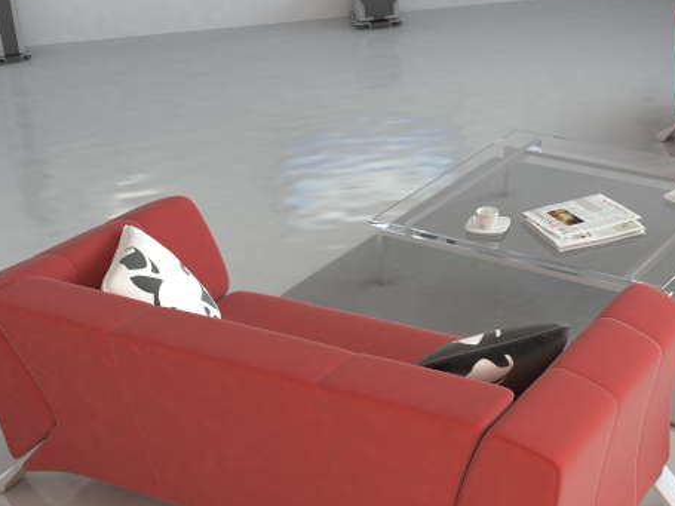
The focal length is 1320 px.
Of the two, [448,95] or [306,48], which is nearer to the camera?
[448,95]

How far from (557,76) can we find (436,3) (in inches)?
64.7

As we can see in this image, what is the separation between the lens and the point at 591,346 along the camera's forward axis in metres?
3.07

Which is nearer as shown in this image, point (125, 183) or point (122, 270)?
point (122, 270)

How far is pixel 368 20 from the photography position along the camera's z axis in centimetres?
825

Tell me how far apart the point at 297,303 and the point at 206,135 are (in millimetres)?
2754

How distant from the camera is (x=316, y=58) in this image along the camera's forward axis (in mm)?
7750

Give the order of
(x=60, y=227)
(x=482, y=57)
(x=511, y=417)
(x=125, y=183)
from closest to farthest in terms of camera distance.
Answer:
(x=511, y=417), (x=60, y=227), (x=125, y=183), (x=482, y=57)

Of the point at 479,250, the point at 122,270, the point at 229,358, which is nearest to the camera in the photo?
the point at 229,358

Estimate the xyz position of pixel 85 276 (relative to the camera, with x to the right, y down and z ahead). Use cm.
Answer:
(-70, 7, 373)

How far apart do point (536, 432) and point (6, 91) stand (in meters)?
5.44

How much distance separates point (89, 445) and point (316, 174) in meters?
2.74

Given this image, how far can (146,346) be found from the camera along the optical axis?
10.4 ft

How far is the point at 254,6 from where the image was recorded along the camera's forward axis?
8.44 m

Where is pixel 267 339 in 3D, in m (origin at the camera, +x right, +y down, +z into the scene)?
(-0.17, 0.21, 3.14)

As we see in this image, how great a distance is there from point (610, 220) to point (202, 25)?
4.40 metres

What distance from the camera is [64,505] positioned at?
151 inches

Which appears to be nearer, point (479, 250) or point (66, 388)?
point (66, 388)

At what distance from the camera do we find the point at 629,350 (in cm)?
310

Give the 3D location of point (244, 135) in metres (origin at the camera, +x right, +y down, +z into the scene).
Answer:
(-0.46, -0.58, 6.63)

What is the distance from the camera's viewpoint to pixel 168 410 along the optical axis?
3.27 meters

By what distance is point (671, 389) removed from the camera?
348cm

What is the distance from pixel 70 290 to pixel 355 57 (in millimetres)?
4524
